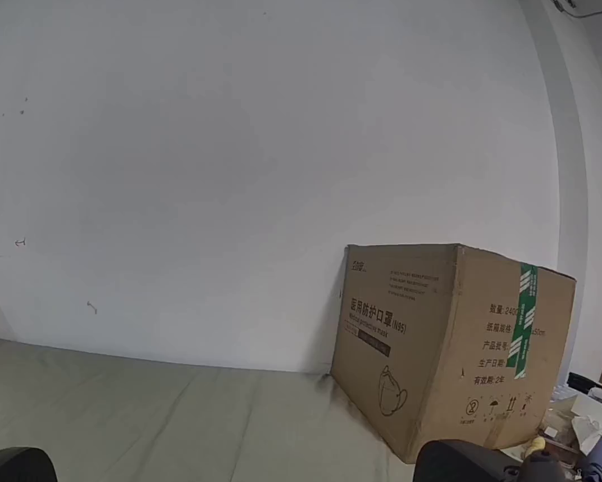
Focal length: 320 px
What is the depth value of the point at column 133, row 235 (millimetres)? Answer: approximately 1021 millimetres
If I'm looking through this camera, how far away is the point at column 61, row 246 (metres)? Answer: approximately 0.945 metres
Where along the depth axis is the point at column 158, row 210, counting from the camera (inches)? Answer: approximately 41.3 inches
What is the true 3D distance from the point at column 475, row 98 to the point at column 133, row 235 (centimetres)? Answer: approximately 169.2 centimetres
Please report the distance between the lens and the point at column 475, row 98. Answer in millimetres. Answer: approximately 1413 millimetres
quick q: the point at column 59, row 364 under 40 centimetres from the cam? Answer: no
